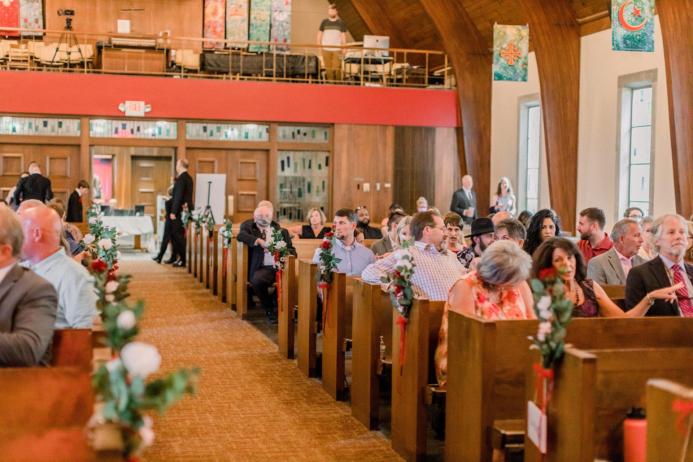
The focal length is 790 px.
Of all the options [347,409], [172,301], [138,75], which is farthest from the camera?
[138,75]

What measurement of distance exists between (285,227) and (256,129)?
2.91 meters

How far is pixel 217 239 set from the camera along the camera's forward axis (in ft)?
31.7

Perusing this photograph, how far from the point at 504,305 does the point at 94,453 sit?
2.18 metres

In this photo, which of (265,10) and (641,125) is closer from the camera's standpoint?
(641,125)

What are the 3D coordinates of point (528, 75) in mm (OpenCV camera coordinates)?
(3106, -2645, 13469)

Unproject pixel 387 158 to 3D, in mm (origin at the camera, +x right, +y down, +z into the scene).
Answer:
(784, -1386, 15148)

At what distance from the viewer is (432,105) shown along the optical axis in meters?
15.1

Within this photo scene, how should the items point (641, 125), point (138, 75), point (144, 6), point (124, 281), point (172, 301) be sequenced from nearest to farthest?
1. point (124, 281)
2. point (172, 301)
3. point (641, 125)
4. point (138, 75)
5. point (144, 6)

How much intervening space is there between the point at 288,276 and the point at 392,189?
9076 mm

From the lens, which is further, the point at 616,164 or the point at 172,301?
the point at 616,164

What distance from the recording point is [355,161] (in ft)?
49.2

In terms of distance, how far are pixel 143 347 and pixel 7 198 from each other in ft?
37.4

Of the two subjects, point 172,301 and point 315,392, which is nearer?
point 315,392

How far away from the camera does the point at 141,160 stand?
53.4 feet

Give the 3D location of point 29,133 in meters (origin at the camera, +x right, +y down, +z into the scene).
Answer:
(-5.60, -1.72, 13.95)

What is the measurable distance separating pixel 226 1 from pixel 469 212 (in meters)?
7.77

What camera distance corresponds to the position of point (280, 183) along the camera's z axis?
15.0 metres

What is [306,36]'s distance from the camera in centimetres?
1825

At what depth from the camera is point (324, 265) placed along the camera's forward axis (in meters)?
5.36

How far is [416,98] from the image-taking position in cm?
1503

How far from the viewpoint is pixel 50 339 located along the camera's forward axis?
9.36 ft

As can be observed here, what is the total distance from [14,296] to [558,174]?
33.3 feet
